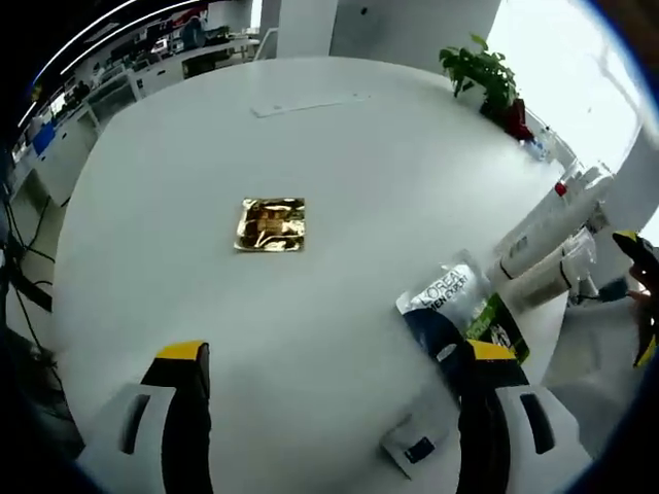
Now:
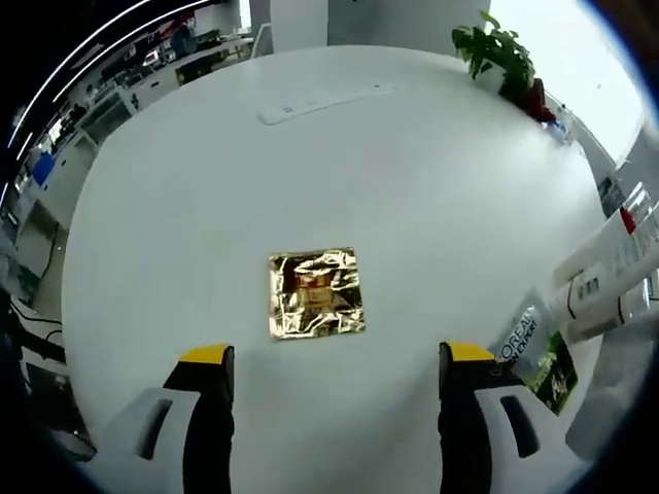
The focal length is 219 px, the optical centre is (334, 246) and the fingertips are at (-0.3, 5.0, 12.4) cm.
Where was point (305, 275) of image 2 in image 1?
[266, 210]
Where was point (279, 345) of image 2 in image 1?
[239, 254]
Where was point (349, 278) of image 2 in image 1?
[298, 215]
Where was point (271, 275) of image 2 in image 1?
[242, 212]
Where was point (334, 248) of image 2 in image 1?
[290, 197]
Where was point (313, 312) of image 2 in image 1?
[268, 234]
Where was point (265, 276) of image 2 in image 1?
[237, 213]
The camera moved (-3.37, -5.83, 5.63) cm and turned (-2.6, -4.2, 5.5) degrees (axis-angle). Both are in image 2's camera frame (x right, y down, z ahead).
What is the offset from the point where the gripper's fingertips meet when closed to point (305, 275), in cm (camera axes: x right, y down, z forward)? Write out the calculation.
In image 1: (266, 210)
Lens distortion: small
Corrected for the turn = (266, 210) rotated by (2.6, 4.2, -5.5) degrees = (279, 206)
Shift in y = 206 - 275 = -69 px
Pixels from centre = 206 - 246 = -40 px
Depth = (focal length * move down - pixels from centre * move ahead) / shift = (219 * (-5.83) - (-40) * 5.63) / (-69) = (-1276.77 - (-225.2)) / (-69) = -1051.57 / (-69) = 15.2 cm
Right of the camera = (x - centre x) * depth / focal length = (305 - 334) * 15.2 / 219 = -2.0 cm
Down from the camera = (y - centre y) * depth / focal length = (275 - 246) * 15.2 / 219 = 2.0 cm
From the fingertips = (right, down, depth) - fingertips = (-2.0, 2.0, 15.2) - (-0.3, 5.0, 12.4) = (-1.7, -3.0, 2.8) cm
Between the fingers? no
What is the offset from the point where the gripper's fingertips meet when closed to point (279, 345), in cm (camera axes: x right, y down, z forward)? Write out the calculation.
In image 1: (239, 254)
Lens distortion: too large to triangulate
Depth ~ 13.0 cm
Right of the camera ~ -3.6 cm
Down from the camera ~ 6.5 cm
From the fingertips = (right, down, depth) - fingertips = (-3.6, 6.5, 13.0) - (-0.3, 5.0, 12.4) = (-3.3, 1.5, 0.6) cm
Between the fingers? maybe
